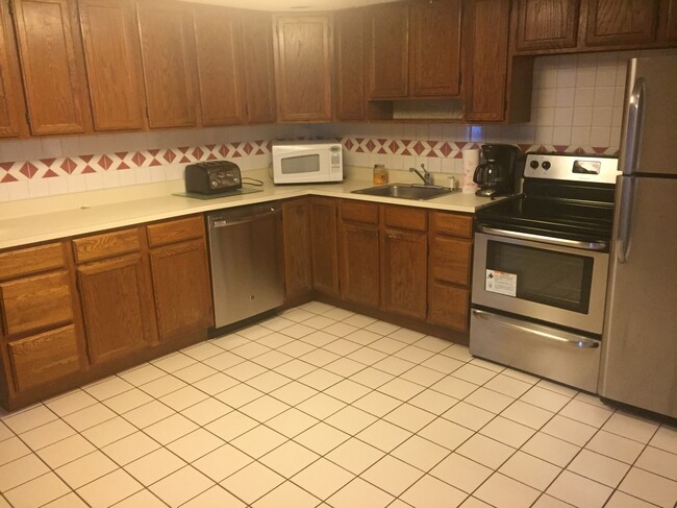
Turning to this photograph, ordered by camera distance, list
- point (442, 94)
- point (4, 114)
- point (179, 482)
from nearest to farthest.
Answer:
1. point (179, 482)
2. point (4, 114)
3. point (442, 94)

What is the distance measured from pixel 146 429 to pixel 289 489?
2.93 ft

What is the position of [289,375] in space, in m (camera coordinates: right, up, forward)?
(-0.29, -0.71, 3.26)

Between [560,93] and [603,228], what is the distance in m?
1.06

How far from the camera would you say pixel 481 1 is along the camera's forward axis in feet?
10.9

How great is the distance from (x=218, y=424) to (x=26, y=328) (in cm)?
112

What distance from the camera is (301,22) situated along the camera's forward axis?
4090 mm

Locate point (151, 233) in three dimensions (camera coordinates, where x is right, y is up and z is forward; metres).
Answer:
(-1.11, 0.12, 3.31)

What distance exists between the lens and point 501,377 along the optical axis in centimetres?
320

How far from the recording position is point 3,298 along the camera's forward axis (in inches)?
109

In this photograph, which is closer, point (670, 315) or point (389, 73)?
point (670, 315)

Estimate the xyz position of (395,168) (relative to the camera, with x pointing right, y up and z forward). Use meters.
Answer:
(0.45, 0.68, 4.41)

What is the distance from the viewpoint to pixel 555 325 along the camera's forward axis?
9.95 feet

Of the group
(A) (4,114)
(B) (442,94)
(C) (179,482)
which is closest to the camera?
(C) (179,482)

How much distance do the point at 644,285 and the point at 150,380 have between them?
8.79 feet

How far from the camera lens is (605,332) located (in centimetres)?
279

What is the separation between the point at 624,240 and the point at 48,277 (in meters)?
2.88

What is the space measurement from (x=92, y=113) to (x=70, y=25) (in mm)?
478

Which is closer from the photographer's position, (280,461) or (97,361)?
(280,461)

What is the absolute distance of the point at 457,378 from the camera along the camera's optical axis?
3.18 metres

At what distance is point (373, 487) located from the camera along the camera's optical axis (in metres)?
2.28

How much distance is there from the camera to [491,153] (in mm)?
3609
